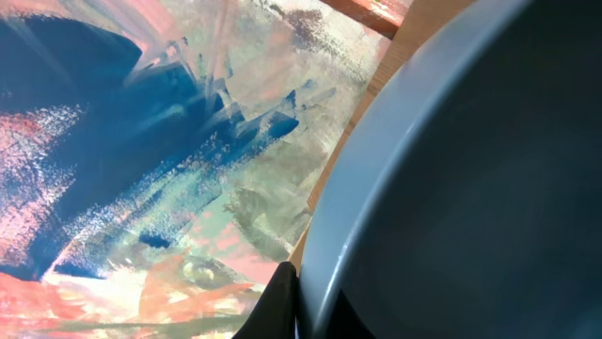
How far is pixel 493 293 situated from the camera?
5.80 inches

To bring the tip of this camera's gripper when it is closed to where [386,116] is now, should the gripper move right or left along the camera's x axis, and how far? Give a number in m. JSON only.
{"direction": "right", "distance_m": 0.022}

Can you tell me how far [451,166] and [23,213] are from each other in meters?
0.64

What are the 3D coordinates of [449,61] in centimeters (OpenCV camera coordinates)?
(3.2, -2.4, 6.8)

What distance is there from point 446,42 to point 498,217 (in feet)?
0.31

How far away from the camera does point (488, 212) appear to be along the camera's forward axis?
0.439 ft

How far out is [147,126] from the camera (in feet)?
1.57

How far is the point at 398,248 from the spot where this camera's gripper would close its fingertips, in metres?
0.05

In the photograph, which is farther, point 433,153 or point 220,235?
point 220,235

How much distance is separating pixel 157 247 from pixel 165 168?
0.20 m

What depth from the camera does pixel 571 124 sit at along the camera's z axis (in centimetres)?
12.7

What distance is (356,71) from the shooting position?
0.55 m

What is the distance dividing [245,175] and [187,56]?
24.1 cm

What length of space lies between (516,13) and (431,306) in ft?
0.40

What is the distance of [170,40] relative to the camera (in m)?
0.42

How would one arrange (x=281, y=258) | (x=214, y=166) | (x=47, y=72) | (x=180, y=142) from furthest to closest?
(x=281, y=258), (x=214, y=166), (x=180, y=142), (x=47, y=72)

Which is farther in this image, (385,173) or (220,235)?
(220,235)

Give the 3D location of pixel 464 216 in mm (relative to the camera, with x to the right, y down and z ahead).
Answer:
(69, 20, 131)

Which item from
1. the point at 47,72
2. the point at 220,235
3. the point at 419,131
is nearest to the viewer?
the point at 419,131

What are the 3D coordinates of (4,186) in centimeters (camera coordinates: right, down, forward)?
(-45.4, 2.6, 45.9)

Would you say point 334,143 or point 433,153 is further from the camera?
point 334,143

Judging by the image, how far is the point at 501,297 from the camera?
0.489ft

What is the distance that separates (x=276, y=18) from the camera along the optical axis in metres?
0.45

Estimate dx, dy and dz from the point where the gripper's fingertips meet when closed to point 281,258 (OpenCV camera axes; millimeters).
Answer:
(-54, 188, 670)

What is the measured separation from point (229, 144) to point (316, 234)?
0.48 meters

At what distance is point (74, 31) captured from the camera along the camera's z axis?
37.8cm

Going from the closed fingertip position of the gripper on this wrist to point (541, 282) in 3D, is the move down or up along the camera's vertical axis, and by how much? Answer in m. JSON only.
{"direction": "down", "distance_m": 0.023}
